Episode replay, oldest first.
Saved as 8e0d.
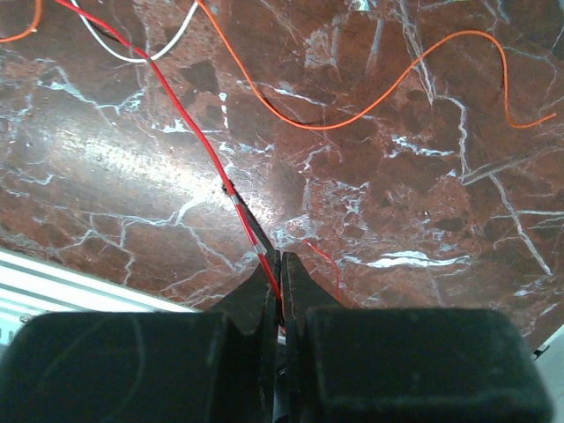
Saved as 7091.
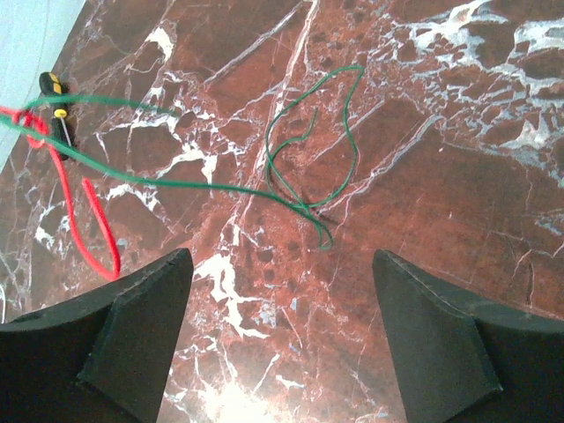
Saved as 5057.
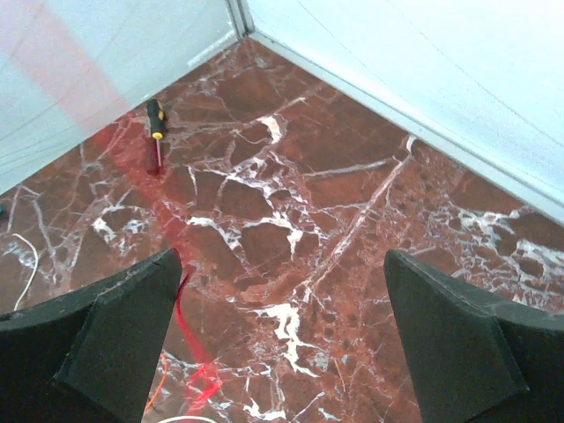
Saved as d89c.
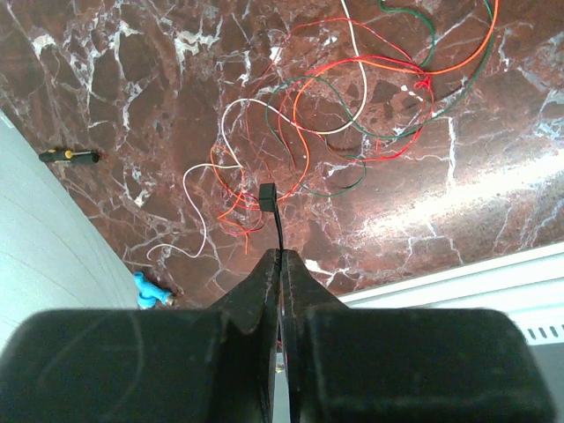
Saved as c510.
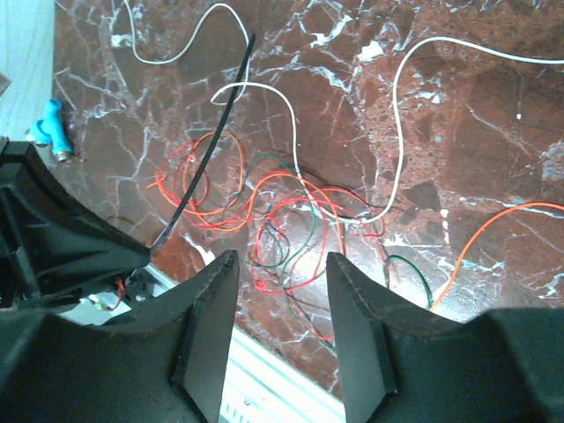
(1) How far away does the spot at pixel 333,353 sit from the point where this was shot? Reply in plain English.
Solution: 6.1 centimeters.
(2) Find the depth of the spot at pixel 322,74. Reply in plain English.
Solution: Maybe 31.8 centimeters.
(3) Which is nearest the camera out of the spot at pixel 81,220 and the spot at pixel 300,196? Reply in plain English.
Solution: The spot at pixel 81,220 is closer to the camera.
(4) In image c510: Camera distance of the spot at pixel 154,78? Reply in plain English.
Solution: Depth: 45.2 centimeters.
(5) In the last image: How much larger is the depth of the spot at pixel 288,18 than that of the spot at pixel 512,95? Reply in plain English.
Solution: It's 9.1 centimeters deeper.
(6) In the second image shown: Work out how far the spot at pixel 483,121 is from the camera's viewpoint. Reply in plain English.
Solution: About 21.1 centimeters.
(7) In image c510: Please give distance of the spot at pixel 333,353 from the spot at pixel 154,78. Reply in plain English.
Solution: Approximately 47.6 centimeters.
